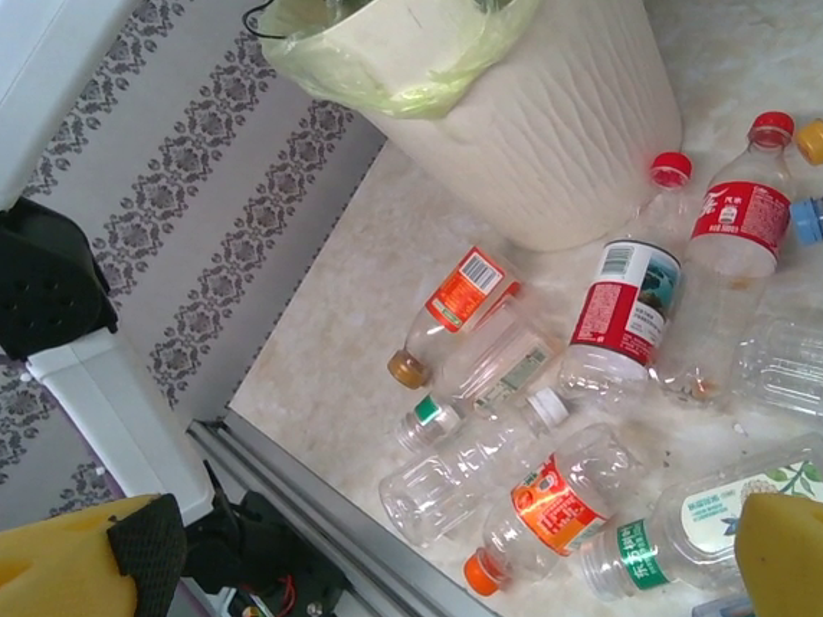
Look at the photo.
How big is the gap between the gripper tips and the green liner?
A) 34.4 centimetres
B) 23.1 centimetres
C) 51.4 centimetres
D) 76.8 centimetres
A) 34.4 centimetres
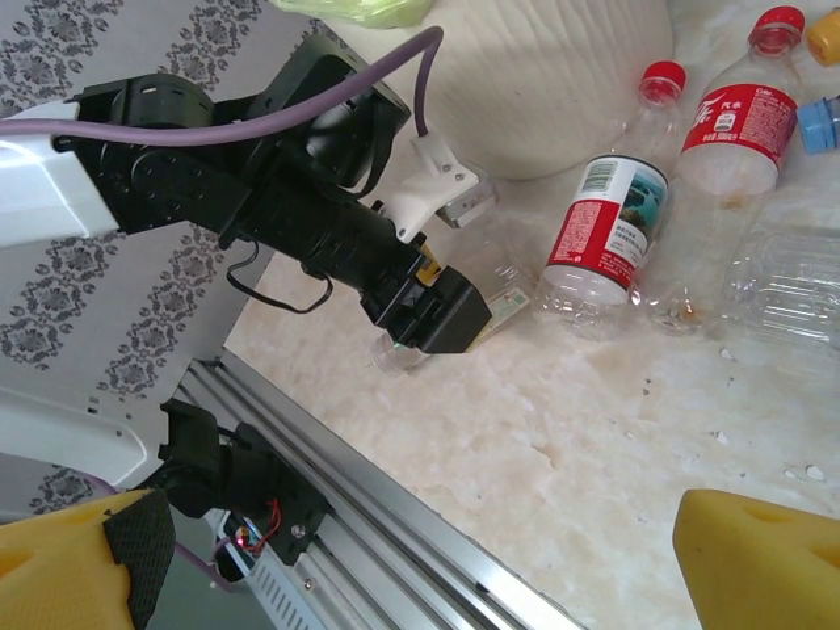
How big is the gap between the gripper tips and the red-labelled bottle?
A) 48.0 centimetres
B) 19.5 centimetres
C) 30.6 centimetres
C) 30.6 centimetres
